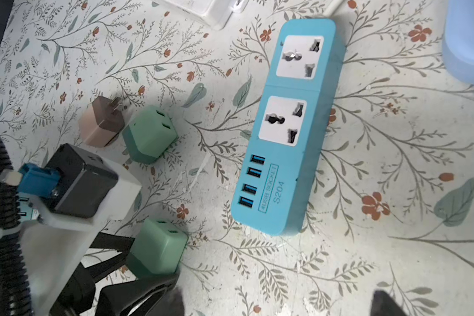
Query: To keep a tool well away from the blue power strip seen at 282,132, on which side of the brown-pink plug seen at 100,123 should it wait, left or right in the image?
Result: Left.
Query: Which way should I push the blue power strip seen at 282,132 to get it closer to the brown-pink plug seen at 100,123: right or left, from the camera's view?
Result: Left.
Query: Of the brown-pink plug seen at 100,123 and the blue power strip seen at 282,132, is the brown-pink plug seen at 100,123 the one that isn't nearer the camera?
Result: Yes.
